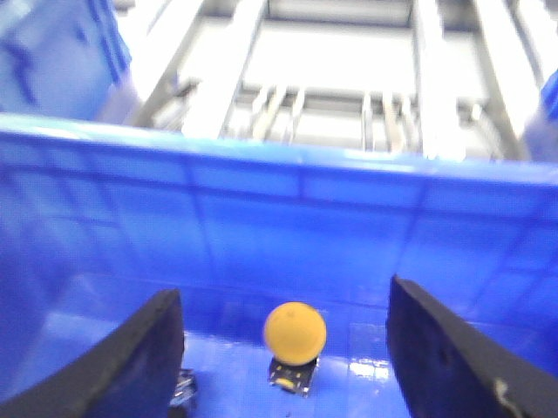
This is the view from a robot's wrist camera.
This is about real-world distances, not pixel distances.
spatial distance pixel (107,280) to pixel (513,115): 0.438m
shallower of pixel (83,361) and pixel (107,280): Pixel (83,361)
more distant: pixel (476,286) or pixel (443,386): Pixel (476,286)
Euclidean pixel (476,286)–pixel (472,167): 0.102m
lens-to-pixel (472,167) distance: 0.234m
farther from camera (pixel (513,115) vs pixel (159,375)): Pixel (513,115)
